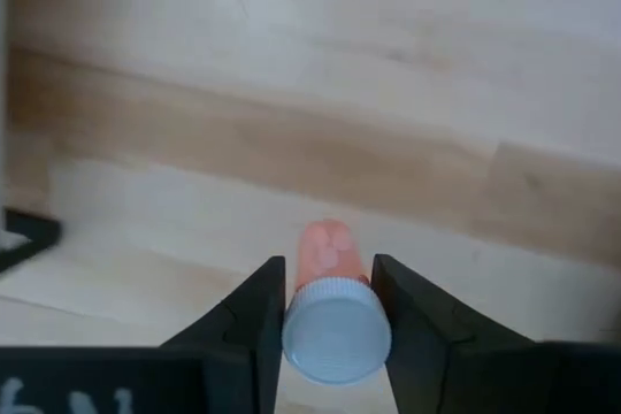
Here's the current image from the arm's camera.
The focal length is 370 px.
- gripper opening for the white cap: 25 mm.
- distance from camera to the white cap: 86 mm.
